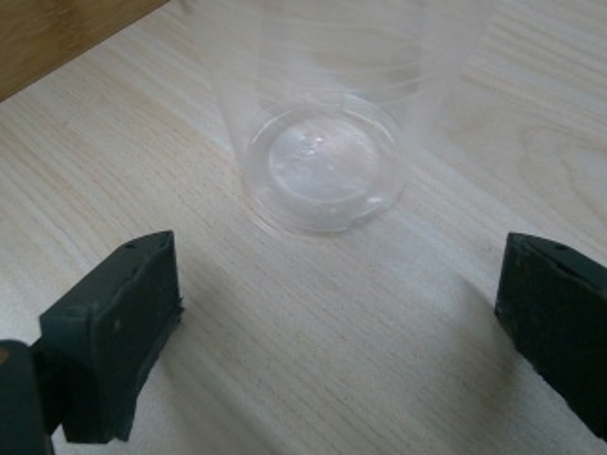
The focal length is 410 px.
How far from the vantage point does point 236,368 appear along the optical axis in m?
0.096

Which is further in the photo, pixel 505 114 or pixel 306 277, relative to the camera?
pixel 505 114

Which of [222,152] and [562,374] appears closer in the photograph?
[562,374]

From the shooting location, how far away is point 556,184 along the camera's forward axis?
0.122 meters

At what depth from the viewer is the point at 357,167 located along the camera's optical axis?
119mm

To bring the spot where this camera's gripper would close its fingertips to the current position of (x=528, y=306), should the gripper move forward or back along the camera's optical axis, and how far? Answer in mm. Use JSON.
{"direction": "back", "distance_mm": 32}

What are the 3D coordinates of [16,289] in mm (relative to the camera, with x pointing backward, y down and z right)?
(-106, 16, -75)

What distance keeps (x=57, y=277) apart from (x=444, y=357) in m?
0.100

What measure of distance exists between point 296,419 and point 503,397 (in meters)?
0.047

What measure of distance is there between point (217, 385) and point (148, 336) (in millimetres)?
28

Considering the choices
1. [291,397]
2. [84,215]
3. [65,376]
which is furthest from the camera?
[84,215]

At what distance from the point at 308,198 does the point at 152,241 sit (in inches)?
1.90

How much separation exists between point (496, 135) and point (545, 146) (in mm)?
15

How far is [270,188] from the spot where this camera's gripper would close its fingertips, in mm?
26

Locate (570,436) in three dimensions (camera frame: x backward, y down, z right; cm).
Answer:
(-9.0, 4.6, 5.8)

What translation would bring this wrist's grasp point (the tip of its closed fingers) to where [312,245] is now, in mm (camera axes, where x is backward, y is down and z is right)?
(1, -2, -6)

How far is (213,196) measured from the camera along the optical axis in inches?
4.71

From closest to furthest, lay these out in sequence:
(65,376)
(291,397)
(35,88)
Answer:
1. (65,376)
2. (291,397)
3. (35,88)

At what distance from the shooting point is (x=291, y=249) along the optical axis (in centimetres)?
11.1

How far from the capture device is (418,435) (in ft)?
0.294

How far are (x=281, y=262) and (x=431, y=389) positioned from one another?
0.047 metres

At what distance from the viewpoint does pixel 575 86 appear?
0.464 feet

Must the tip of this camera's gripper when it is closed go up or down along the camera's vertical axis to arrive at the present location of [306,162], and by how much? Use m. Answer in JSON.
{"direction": "up", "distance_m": 0.025}

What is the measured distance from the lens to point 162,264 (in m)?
0.079

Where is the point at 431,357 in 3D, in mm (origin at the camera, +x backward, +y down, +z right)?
(-98, 31, 30)

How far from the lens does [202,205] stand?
0.118 m
